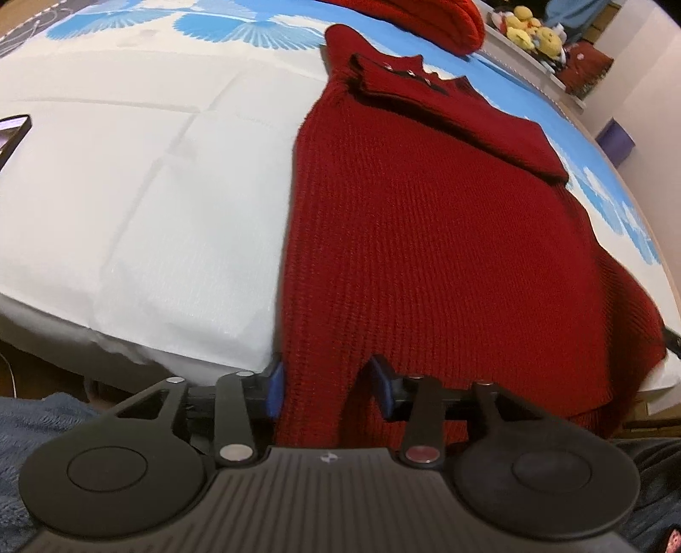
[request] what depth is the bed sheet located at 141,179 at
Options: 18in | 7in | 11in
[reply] 7in
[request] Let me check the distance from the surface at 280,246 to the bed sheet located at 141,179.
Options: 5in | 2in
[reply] 5in
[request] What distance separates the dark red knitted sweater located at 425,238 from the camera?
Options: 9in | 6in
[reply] 9in
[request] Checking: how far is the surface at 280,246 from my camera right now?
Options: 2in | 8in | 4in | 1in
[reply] 8in
